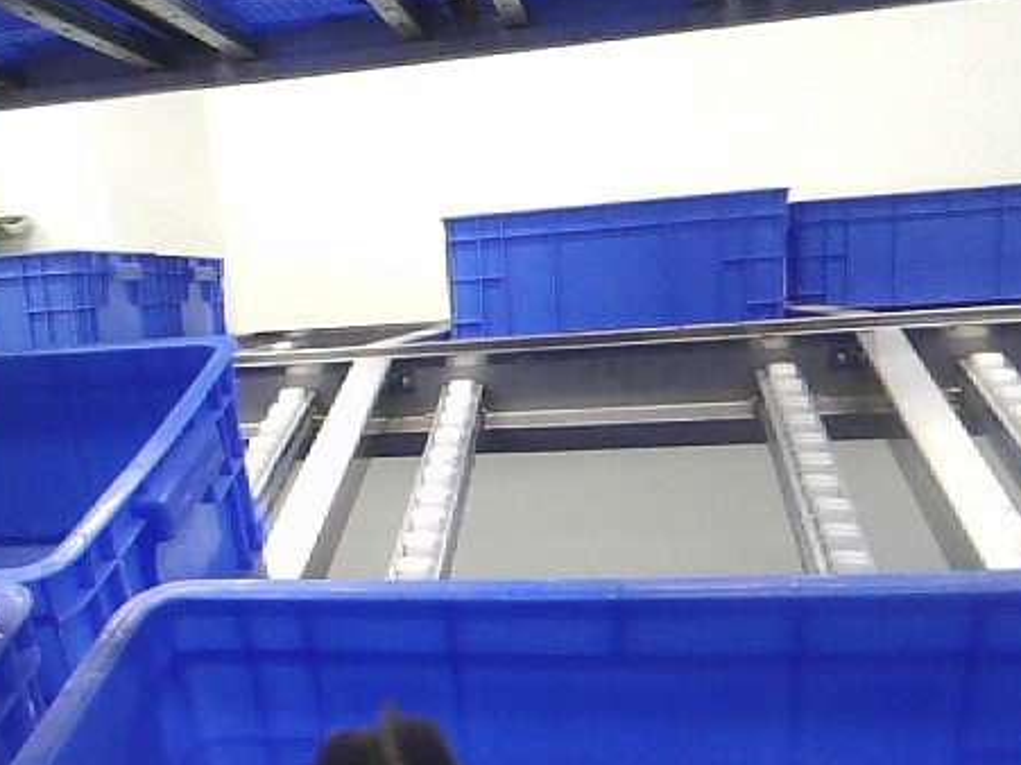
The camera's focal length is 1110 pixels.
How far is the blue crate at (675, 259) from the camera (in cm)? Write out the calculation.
Actual span ≈ 39.5 cm
Edge pixels: (451, 278), (783, 253)
Span in pixels = sqrt((783 - 451)^2 + (278 - 253)^2) = 333 px
Distance from the camera = focal length * actual span / span in pixels = 1110 * 39.5 / 333 = 131.7 cm
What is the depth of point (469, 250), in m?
1.388
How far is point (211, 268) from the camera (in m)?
1.888
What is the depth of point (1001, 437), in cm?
89.0
